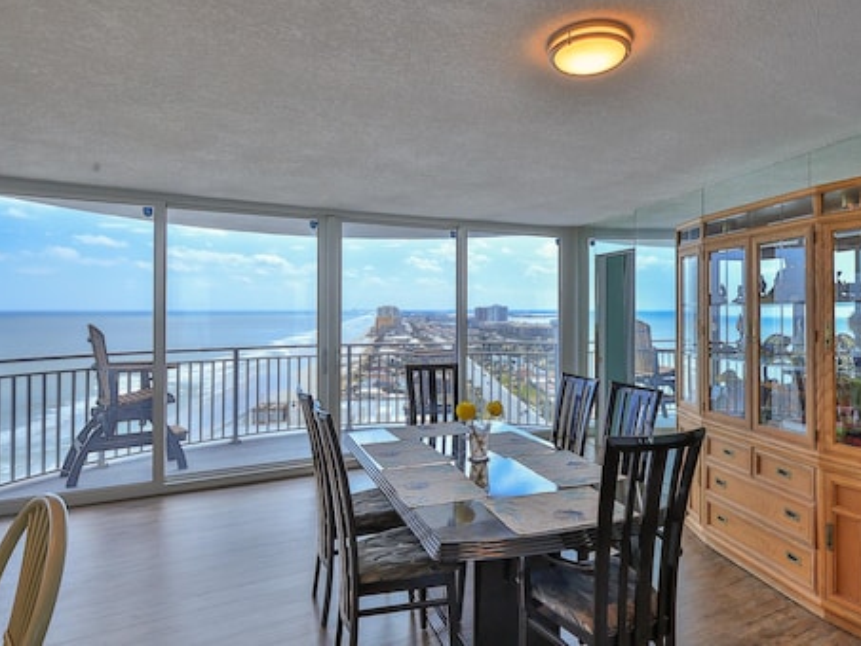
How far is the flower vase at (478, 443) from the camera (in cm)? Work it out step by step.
Opposite edges: (478, 418), (480, 462)
True size ≈ 21.7 cm
Size in the image = √((480 − 478)² + (462 − 418)²) = 44 px
Focal length ≈ 550 px
Distance = focal length × true size ÷ size in the image = 550 × 21.7 ÷ 44 = 271.2 cm
